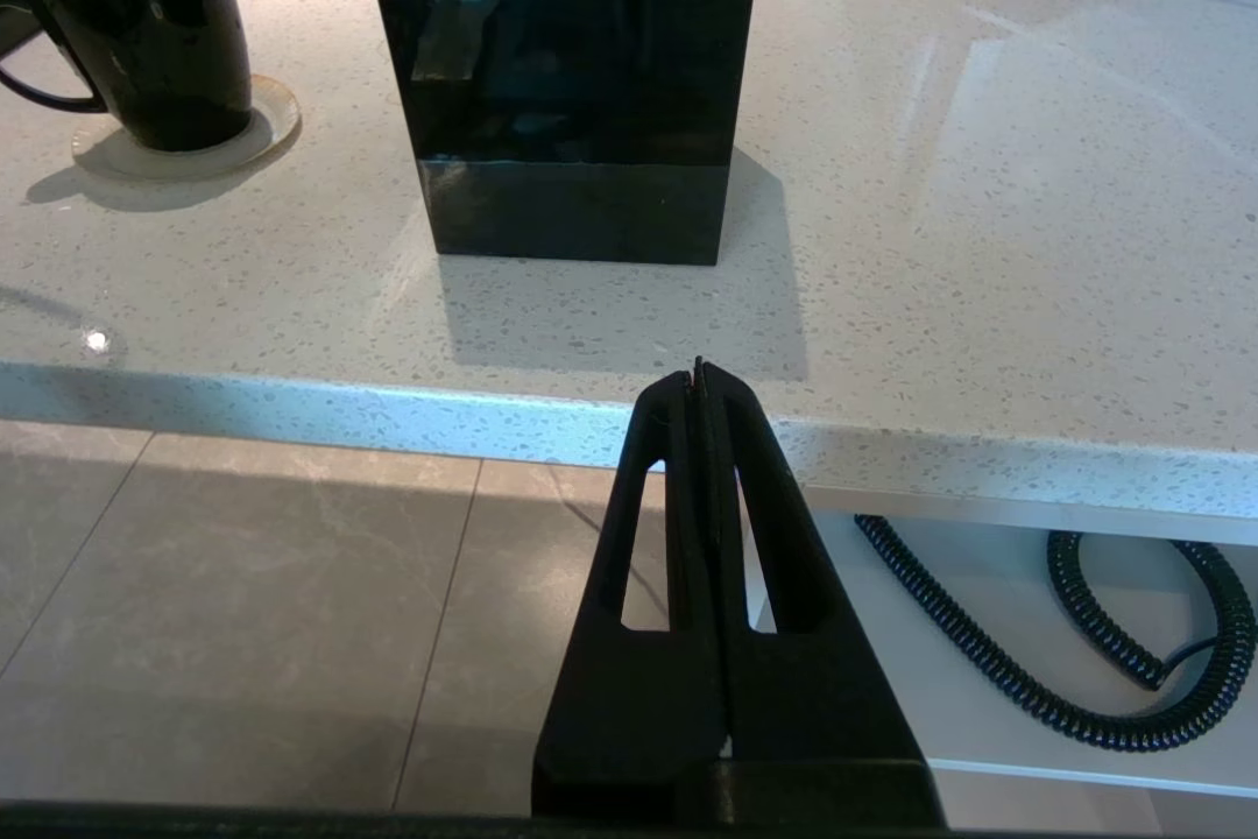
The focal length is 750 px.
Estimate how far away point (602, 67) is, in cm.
26.0
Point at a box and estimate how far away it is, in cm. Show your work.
Pixel: (572, 117)
Edge pixels: (408, 132), (734, 132)
Span in the image = 734 - 408 = 326 px
True span ~ 12.4 cm
Depth = focal length * true span / span in the image = 750 * 12.4 / 326 = 28.5 cm
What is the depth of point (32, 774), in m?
1.023
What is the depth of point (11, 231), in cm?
35.7
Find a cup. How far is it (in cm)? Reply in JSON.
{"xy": [163, 65], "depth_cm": 36.1}
